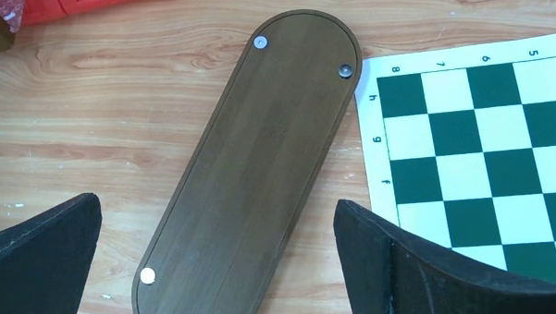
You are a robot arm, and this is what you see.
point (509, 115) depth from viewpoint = 0.348 m
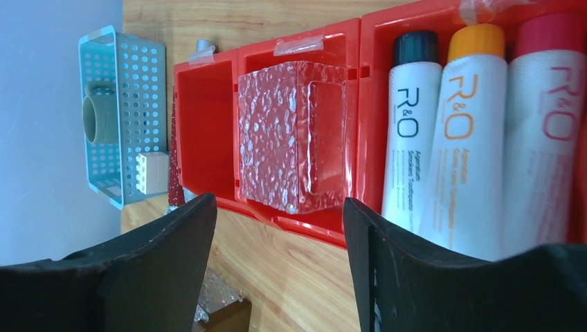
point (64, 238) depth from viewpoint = 0.727 m
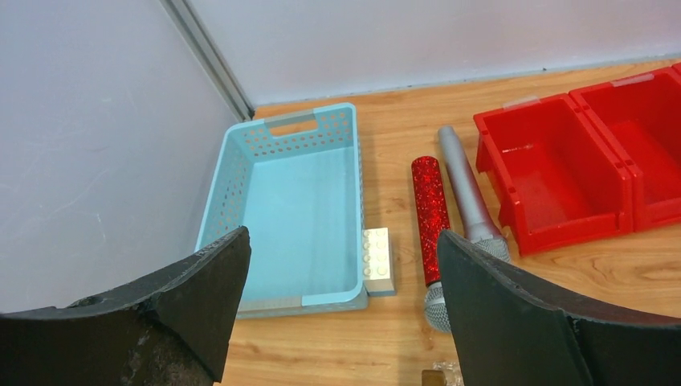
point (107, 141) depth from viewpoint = 0.427 m
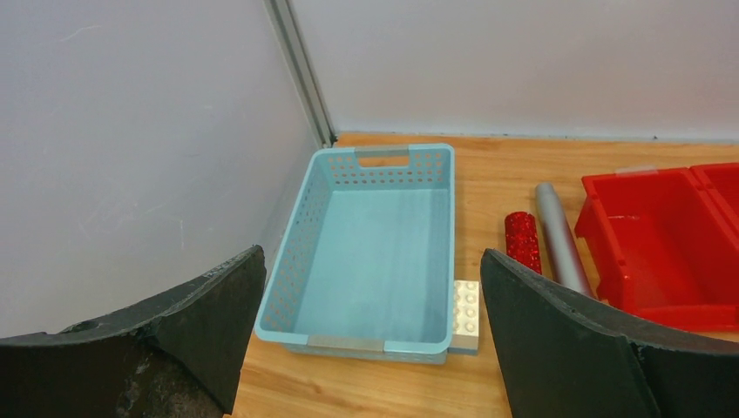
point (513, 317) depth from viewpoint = 0.115 m
